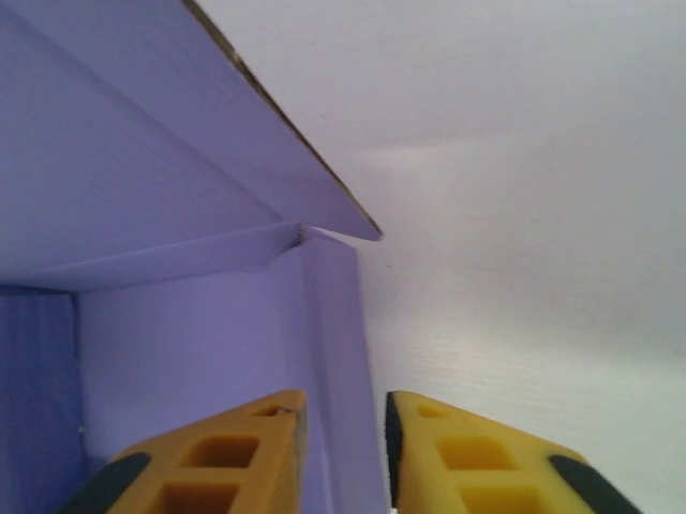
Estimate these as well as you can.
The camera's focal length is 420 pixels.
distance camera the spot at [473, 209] It's 5.8 inches away.
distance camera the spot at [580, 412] It's 5.2 inches away.
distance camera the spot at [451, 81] It's 5.9 inches away.
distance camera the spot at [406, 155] It's 6.1 inches away.
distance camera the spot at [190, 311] It's 7.4 inches away.
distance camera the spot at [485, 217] It's 5.7 inches away.
